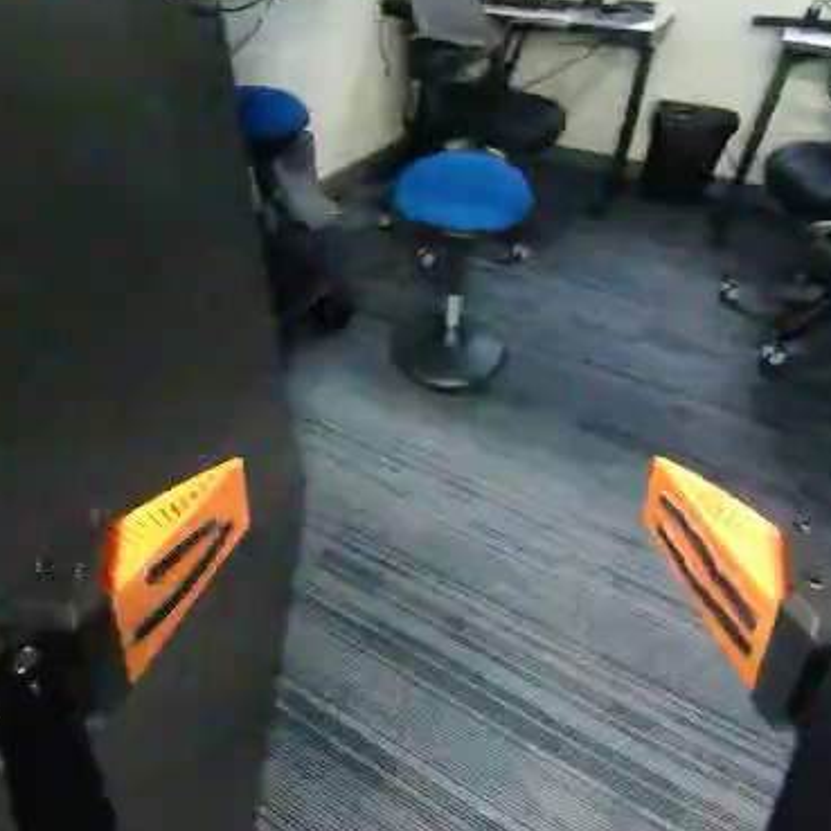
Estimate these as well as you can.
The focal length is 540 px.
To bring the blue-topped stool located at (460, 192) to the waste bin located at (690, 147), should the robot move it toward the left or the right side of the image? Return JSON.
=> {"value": "right"}
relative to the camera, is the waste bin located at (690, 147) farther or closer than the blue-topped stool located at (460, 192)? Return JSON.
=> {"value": "farther"}
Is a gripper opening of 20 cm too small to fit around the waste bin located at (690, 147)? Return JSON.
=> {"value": true}
